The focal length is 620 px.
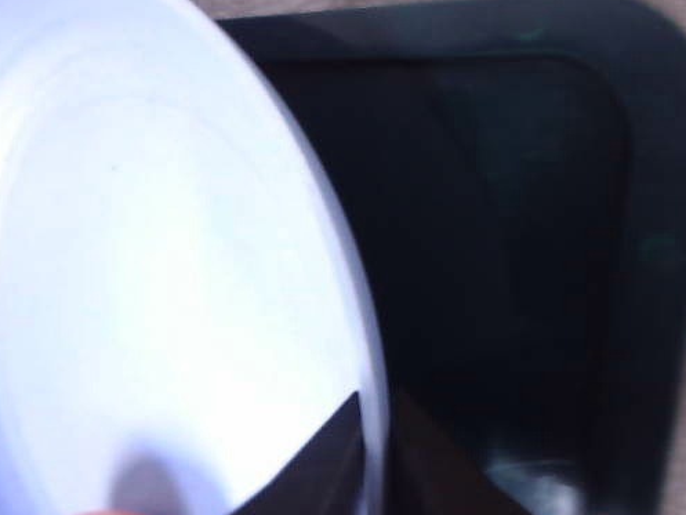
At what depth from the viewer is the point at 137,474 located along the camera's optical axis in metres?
0.183

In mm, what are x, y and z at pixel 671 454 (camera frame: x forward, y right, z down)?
(103, 55, 33)

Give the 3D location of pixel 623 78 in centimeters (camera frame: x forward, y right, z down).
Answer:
(9.4, 4.3, -2.8)

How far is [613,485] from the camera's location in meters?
0.105

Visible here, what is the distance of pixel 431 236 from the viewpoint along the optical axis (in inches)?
4.73

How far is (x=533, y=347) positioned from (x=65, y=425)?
158 mm

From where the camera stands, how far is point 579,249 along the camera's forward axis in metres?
0.105

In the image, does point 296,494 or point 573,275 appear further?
point 573,275

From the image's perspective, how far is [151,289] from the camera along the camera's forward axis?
0.170 meters

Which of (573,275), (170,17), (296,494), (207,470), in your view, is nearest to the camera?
(296,494)

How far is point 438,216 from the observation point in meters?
0.119

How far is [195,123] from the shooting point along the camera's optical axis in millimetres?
145

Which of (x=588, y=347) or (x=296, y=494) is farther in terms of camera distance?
(x=588, y=347)

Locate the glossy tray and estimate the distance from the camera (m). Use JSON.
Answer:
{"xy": [545, 247], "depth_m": 0.108}

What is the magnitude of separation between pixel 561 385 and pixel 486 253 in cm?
2.7

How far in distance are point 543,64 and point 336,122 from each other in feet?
0.143

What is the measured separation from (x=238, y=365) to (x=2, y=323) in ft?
0.361

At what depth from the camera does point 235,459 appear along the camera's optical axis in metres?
0.156
